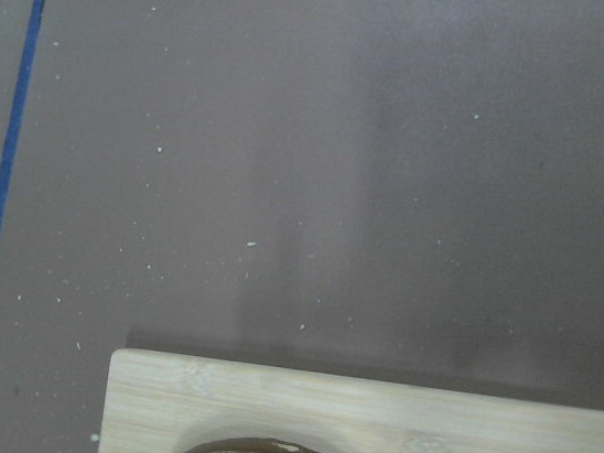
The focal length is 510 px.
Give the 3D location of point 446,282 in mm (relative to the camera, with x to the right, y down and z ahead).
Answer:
(70, 27, 247)

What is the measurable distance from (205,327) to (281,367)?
50 millimetres

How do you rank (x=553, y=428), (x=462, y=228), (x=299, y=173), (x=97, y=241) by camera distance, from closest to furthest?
(x=553, y=428)
(x=462, y=228)
(x=299, y=173)
(x=97, y=241)

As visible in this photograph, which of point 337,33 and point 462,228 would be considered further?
point 337,33

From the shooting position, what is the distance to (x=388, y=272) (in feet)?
0.835

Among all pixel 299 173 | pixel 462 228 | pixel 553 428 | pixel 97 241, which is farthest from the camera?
pixel 97 241

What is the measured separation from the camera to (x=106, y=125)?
0.308 metres

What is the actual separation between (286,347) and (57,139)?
0.194 meters

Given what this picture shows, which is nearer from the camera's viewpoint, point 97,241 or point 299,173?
point 299,173

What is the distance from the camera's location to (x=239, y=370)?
0.818 ft

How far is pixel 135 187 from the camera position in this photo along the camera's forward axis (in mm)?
297

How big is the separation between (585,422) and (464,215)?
102mm

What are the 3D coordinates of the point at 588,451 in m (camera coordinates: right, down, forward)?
(0.117, 0.092, 0.210)

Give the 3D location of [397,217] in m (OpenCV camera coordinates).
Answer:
(0.048, -0.004, 0.258)

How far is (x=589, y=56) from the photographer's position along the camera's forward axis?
9.74 inches

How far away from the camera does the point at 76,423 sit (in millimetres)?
283

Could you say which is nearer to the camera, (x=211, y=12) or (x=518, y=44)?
(x=518, y=44)

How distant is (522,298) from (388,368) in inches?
2.78

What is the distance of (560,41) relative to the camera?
0.252 m

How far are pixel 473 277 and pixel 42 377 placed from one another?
0.810ft

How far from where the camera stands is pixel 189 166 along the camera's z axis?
290 millimetres

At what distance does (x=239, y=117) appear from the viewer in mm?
287

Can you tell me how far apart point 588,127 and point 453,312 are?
0.351 feet
